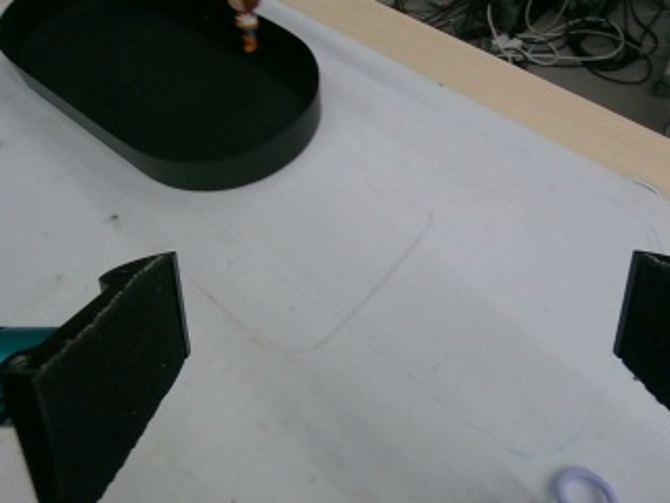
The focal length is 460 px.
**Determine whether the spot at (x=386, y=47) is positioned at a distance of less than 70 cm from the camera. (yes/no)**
Yes.

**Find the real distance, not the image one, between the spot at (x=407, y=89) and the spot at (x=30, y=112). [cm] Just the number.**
29.7

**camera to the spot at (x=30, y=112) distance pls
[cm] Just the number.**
36.4

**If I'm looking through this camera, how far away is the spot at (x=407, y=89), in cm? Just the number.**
35.7

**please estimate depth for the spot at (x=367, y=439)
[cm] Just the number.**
22.5

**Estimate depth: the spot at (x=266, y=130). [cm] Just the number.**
33.4

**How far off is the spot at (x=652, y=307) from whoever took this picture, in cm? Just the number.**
8.1

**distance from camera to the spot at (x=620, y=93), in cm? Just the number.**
124.3

